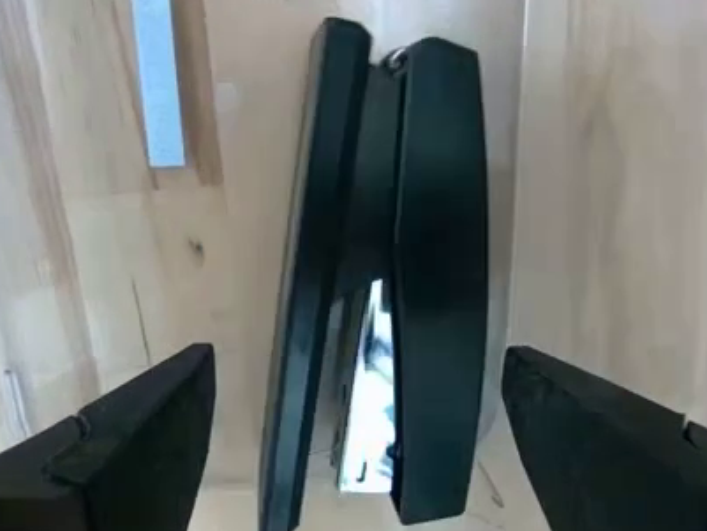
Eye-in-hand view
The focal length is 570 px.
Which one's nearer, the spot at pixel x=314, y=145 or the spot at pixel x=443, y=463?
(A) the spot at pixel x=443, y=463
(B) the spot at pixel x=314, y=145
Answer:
(B) the spot at pixel x=314, y=145
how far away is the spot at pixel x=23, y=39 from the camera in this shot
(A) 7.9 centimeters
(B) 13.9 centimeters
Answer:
(B) 13.9 centimeters
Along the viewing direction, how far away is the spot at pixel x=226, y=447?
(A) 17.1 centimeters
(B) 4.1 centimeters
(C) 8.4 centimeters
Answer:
(A) 17.1 centimeters
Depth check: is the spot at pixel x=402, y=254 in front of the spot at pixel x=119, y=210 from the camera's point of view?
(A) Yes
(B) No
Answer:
(A) Yes
